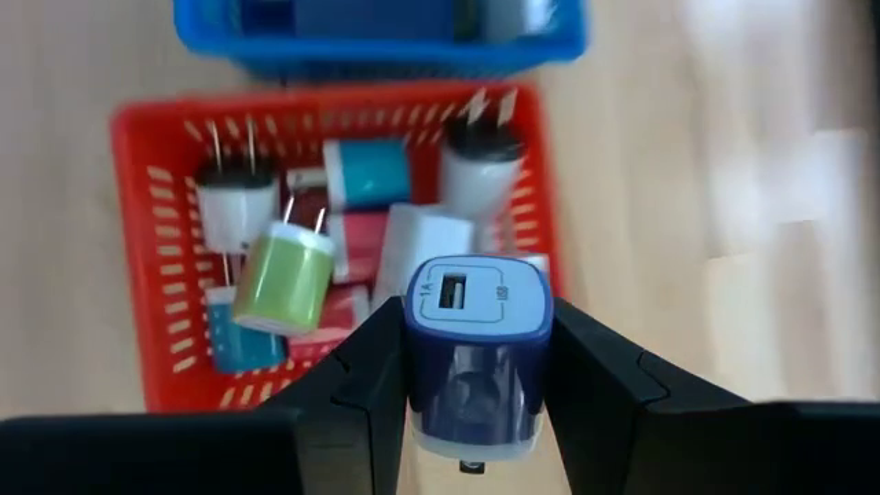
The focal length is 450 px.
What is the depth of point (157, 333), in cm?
16.2
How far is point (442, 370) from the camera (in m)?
0.087
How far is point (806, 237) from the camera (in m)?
0.289
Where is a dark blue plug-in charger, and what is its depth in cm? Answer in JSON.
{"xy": [477, 356], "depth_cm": 8.5}
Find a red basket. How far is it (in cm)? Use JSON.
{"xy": [139, 261], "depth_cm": 15.7}
